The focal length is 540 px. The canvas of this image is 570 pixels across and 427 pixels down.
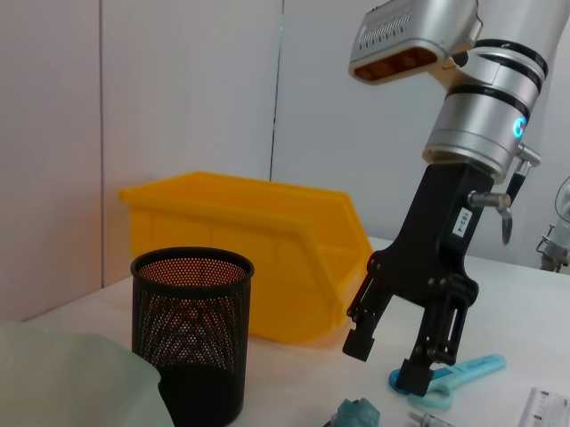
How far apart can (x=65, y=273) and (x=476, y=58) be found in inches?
15.86

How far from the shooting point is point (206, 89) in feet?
2.260

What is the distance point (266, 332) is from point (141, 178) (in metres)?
0.234

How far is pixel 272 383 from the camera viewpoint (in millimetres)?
418

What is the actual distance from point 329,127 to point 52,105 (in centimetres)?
47.6

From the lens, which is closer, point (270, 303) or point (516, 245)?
point (270, 303)

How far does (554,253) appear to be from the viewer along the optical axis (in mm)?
1737

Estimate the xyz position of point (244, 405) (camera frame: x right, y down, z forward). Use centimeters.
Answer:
(-2.5, 13.5, 38.9)

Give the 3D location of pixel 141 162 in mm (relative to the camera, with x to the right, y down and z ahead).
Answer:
(-151, -59, 594)

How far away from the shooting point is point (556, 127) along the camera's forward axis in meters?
2.260

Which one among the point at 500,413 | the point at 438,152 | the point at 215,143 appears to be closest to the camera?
the point at 438,152

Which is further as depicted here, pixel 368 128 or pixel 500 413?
pixel 368 128

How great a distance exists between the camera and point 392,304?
58.5 centimetres

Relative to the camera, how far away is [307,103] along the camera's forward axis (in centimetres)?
86.4

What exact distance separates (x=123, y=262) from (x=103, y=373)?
10.58 inches

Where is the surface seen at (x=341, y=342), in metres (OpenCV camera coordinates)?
(0.056, 0.115, 0.492)

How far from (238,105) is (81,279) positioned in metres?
0.349

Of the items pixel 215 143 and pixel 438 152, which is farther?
pixel 215 143

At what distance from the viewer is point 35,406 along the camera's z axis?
34.0 cm

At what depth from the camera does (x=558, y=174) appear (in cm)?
229.3

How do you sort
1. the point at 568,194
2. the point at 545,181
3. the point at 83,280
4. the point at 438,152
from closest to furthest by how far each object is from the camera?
the point at 438,152, the point at 83,280, the point at 568,194, the point at 545,181

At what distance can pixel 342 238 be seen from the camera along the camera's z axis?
558 mm

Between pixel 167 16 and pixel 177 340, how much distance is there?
0.396 m
